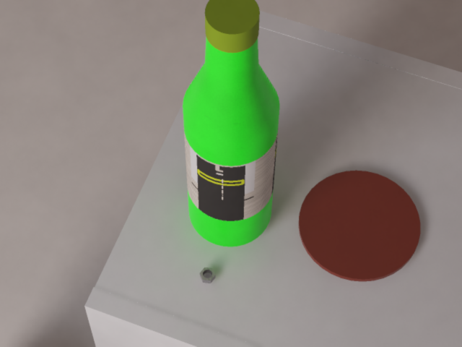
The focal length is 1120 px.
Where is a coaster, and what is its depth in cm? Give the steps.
Pixel: (359, 225)
Edge pixels: (300, 211), (418, 240)
Apparent size = √((418 − 300)² + (240 − 211)²) = 122 px
True size ≈ 8.7 cm
Distance = focal length × true size / apparent size = 1120 × 8.7 / 122 = 79.9 cm
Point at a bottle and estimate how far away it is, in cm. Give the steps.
Pixel: (231, 129)
Edge pixels: (184, 123), (278, 123)
Apparent size = 278 − 184 = 94 px
True size ≈ 5.7 cm
Distance = focal length × true size / apparent size = 1120 × 5.7 / 94 = 67.9 cm
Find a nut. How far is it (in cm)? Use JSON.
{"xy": [204, 272], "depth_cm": 78.4}
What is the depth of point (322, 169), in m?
0.83
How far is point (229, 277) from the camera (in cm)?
78.5
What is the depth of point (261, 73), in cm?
66.2
